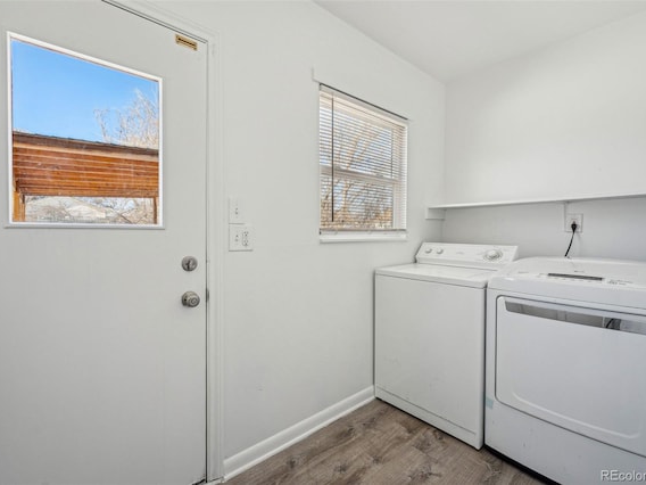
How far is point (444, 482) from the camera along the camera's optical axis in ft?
4.82

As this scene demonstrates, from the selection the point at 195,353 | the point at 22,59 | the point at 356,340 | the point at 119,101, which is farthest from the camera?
the point at 356,340

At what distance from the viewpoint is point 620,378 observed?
1.30 meters

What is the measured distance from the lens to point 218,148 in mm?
1364

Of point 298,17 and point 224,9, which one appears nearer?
point 224,9

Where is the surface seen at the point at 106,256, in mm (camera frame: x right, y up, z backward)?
(-832, -55, -1096)

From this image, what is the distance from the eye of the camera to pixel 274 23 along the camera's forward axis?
1555mm

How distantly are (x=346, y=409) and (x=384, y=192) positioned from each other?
158cm

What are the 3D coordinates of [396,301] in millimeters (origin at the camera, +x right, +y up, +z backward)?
(494, -400, -2030)

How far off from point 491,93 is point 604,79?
675 millimetres

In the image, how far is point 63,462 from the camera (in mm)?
1027

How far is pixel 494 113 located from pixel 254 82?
203 centimetres

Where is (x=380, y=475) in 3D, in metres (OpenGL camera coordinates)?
(0.29, -1.17, -1.50)

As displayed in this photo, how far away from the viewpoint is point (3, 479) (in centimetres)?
93

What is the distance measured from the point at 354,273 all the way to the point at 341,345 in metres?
0.48

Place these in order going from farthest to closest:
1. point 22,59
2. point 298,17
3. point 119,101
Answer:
point 298,17, point 119,101, point 22,59

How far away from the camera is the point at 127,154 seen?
3.77 ft

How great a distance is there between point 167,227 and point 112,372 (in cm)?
61

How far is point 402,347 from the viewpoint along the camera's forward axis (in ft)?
6.59

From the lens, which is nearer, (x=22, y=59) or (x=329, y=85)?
(x=22, y=59)

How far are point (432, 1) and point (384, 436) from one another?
2569mm

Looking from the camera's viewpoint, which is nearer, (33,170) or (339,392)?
(33,170)

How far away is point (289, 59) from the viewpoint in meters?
1.63
